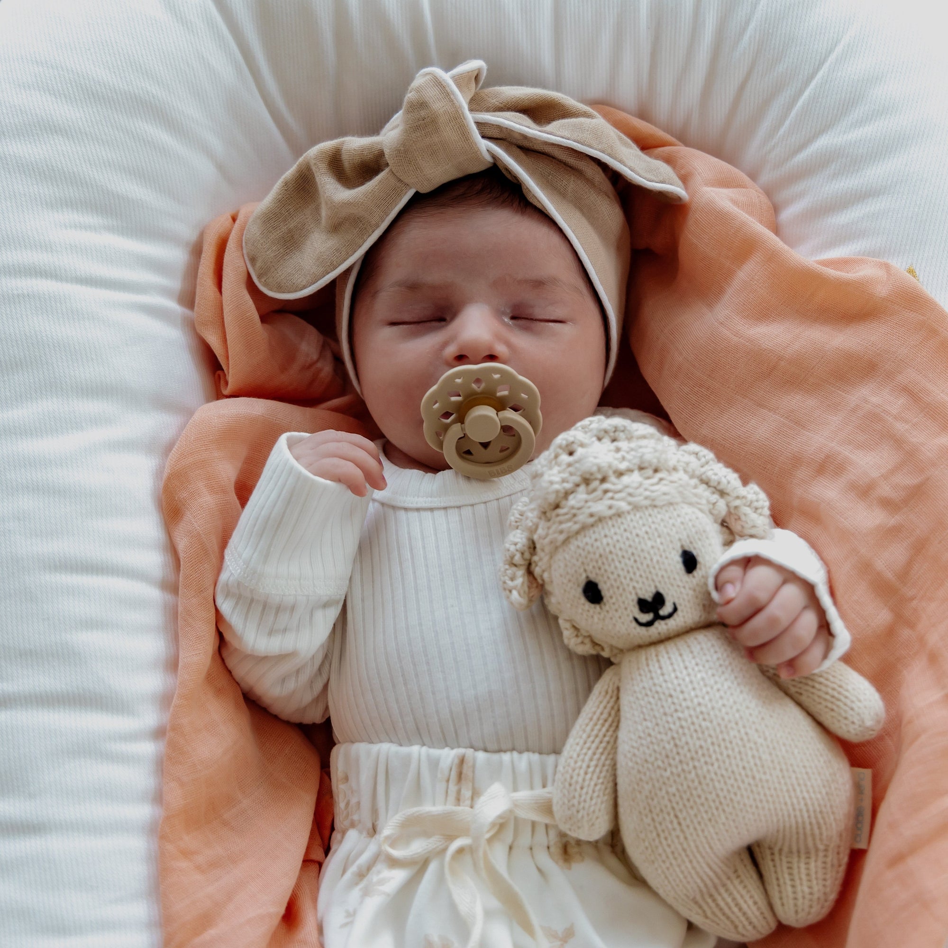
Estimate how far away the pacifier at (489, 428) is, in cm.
56.3
